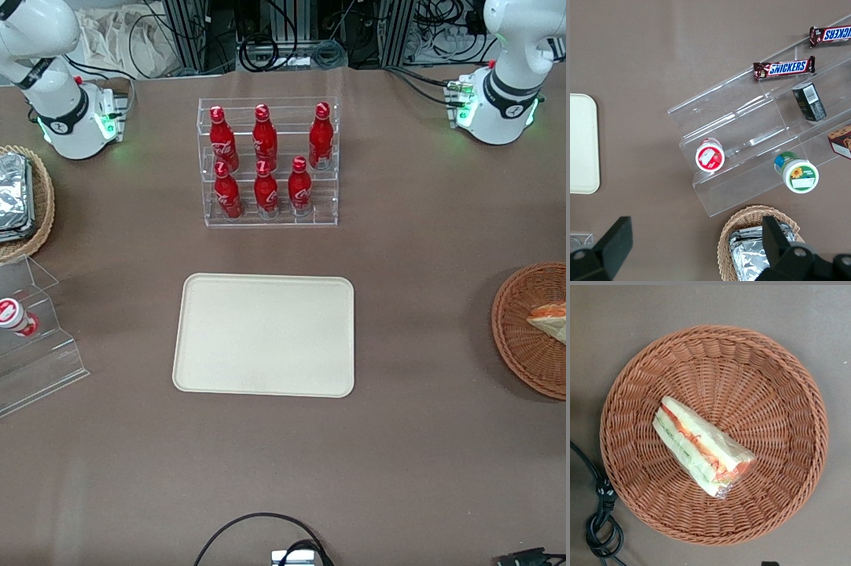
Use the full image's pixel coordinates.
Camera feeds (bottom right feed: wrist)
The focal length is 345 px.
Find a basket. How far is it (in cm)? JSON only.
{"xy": [778, 404], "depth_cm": 47.0}
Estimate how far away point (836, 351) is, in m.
0.448
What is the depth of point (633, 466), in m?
0.501
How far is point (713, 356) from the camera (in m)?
0.456
